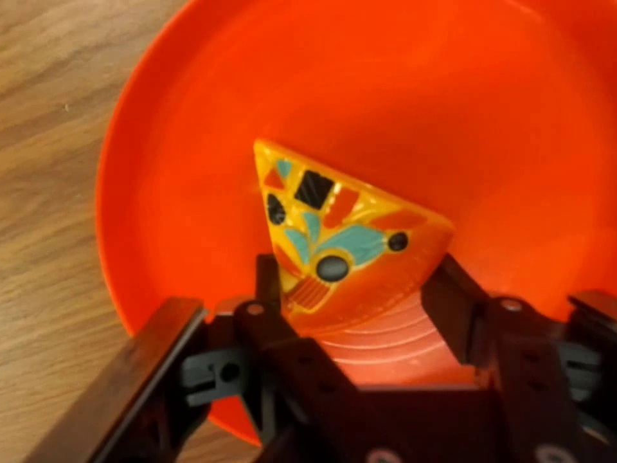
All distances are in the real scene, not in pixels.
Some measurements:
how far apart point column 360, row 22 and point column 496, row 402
~12.1 centimetres

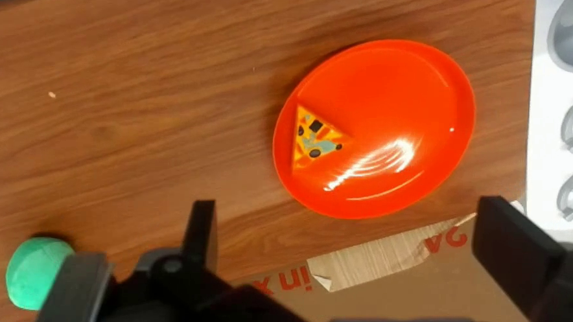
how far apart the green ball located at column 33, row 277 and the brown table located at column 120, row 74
~20.2 centimetres

